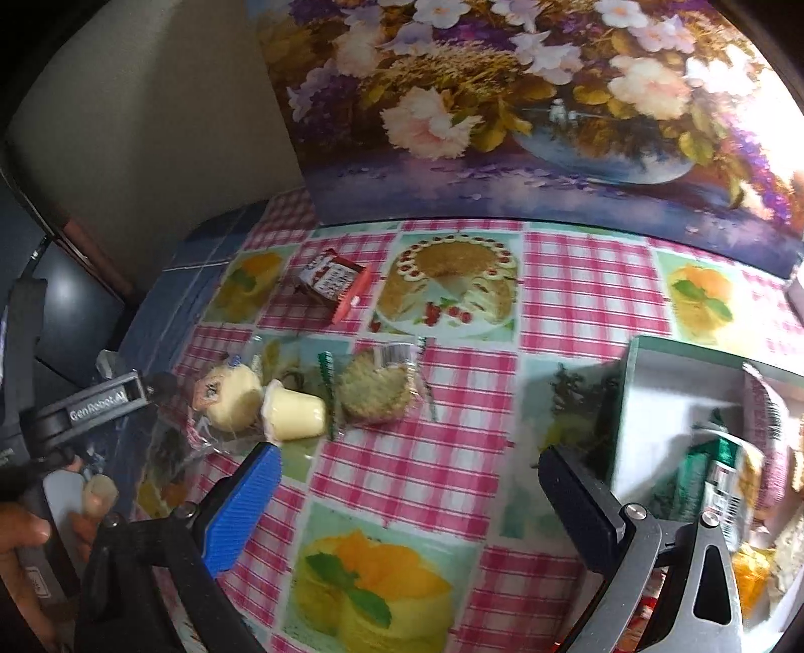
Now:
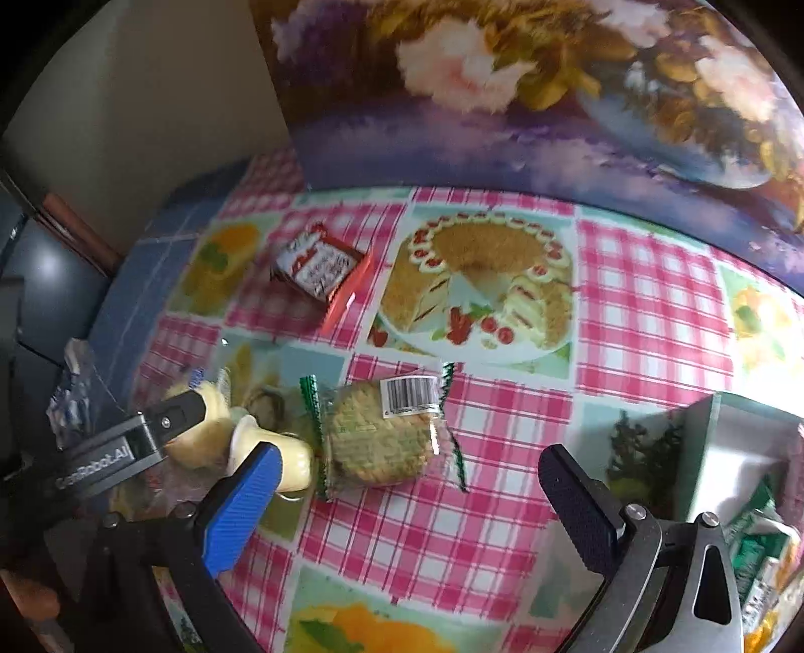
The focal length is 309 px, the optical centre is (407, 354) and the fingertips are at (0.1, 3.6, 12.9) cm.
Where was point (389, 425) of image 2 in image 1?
[379, 376]
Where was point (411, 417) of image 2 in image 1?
[395, 369]
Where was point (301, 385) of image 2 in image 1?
[319, 359]
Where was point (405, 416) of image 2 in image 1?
[391, 368]
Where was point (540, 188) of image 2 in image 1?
[495, 212]
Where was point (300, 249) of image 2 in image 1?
[317, 267]
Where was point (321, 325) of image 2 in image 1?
[333, 320]
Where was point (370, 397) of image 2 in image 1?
[367, 359]
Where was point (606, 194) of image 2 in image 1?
[547, 209]
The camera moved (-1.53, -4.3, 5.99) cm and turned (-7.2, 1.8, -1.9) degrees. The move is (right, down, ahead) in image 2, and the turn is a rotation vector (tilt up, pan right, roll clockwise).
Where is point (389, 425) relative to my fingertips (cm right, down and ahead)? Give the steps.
In image 1: (379, 376)
Lens distortion: small
Without the rotation = (379, 376) rotated by (7.2, -1.8, 1.9) degrees = (369, 336)
Shift in y = 336 - 425 = -89 px
Pixels from centre = 336 - 354 = -18 px
Depth = (focal length * move down - pixels from centre * move ahead) / shift = (309 * (-4.3) - (-18) * 5.99) / (-89) = (-1328.7 - (-107.82)) / (-89) = -1220.88 / (-89) = 13.7 cm
Right of the camera = (x - centre x) * depth / focal length = (389 - 407) * 13.7 / 309 = -0.8 cm
Down from the camera = (y - centre y) * depth / focal length = (425 - 354) * 13.7 / 309 = 3.1 cm
Offset = (right, down, depth) - fingertips = (-0.8, 3.1, 13.7) - (0.1, 3.6, 12.9) = (-0.9, -0.5, 0.8) cm
Would closing now pinch that exact spot? maybe
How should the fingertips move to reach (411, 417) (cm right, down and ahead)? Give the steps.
In image 1: (395, 369)
Lens distortion: small
Without the rotation = (395, 369) rotated by (7.2, -1.8, 1.9) degrees = (385, 330)
Shift in y = 330 - 417 = -87 px
Pixels from centre = 330 - 354 = -24 px
Depth = (focal length * move down - pixels from centre * move ahead) / shift = (309 * (-4.3) - (-24) * 5.99) / (-87) = (-1328.7 - (-143.76)) / (-87) = -1184.94 / (-87) = 13.6 cm
Right of the camera = (x - centre x) * depth / focal length = (411 - 407) * 13.6 / 309 = 0.2 cm
Down from the camera = (y - centre y) * depth / focal length = (417 - 354) * 13.6 / 309 = 2.8 cm
Offset = (right, down, depth) - fingertips = (0.2, 2.8, 13.6) - (0.1, 3.6, 12.9) = (0.1, -0.8, 0.7) cm
Would closing now pinch that exact spot? maybe
